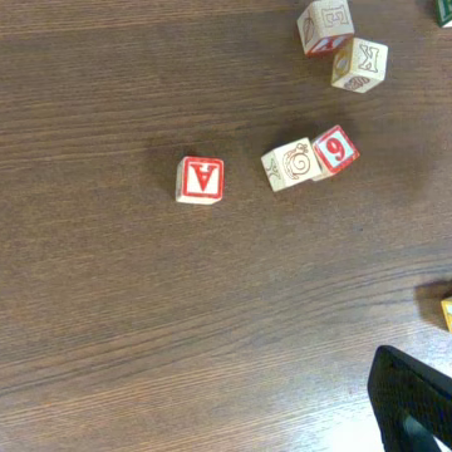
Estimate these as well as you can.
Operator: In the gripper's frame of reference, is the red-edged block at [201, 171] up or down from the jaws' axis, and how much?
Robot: down 2 cm
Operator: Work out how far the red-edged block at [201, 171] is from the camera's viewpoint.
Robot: 30 cm
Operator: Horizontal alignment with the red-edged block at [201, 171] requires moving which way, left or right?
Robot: right
